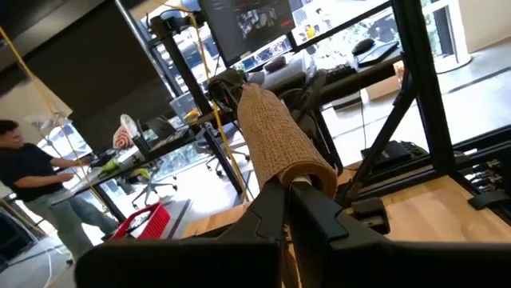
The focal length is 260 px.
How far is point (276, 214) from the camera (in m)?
0.070
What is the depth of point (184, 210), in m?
2.837
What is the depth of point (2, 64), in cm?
314.5
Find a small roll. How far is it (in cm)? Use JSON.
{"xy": [286, 157], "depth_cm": 10.7}
